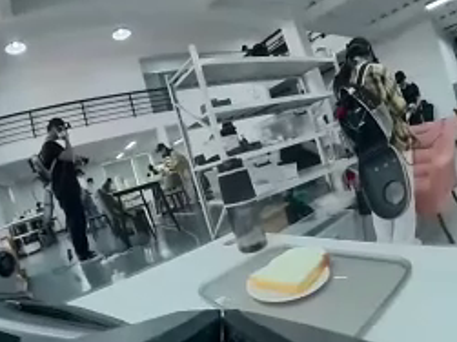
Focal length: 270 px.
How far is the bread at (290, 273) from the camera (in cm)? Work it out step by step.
Actual span ≈ 14.2 cm
Edges: (258, 290), (328, 255)
Span in the image = √((328 − 258)² + (290 − 255)²) = 78 px
Depth = focal length × actual span / span in the image = 270 × 14.2 / 78 = 49.2 cm
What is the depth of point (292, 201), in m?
2.79
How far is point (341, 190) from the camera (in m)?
3.52
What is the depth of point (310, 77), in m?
3.55
